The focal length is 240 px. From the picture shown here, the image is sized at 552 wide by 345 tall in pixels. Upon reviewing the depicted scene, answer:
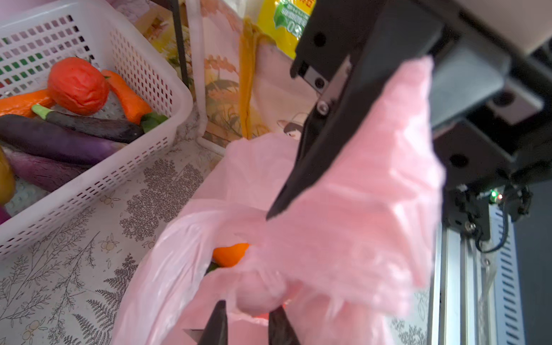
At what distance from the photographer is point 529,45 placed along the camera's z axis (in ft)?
0.316

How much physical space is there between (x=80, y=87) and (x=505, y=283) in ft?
2.215

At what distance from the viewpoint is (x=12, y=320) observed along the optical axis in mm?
239

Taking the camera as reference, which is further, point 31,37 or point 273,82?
point 31,37

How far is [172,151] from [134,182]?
0.232 feet

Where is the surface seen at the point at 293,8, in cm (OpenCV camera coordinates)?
(1.8, -18.3, 29.2)

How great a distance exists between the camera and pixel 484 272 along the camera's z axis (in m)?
0.404

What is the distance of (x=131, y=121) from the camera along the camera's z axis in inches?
13.06

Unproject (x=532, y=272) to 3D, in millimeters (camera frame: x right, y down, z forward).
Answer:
(392, 144, 414)

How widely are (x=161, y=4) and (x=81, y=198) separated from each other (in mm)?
231

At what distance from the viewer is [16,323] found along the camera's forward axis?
0.784ft

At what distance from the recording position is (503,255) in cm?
41.8

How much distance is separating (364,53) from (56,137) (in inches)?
14.76

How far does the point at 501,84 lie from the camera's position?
8.3cm

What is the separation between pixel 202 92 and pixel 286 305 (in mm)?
283

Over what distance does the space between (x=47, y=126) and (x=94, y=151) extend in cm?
7.4

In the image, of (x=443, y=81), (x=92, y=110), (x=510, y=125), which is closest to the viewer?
(x=443, y=81)

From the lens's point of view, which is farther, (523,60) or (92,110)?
(92,110)

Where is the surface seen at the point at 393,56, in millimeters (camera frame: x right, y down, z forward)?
(36, -34, 80)

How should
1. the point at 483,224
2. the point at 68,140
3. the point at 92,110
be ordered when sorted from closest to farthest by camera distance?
the point at 68,140 < the point at 92,110 < the point at 483,224

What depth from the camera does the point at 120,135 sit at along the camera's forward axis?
313mm

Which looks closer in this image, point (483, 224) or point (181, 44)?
point (181, 44)

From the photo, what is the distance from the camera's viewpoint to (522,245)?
0.433 meters
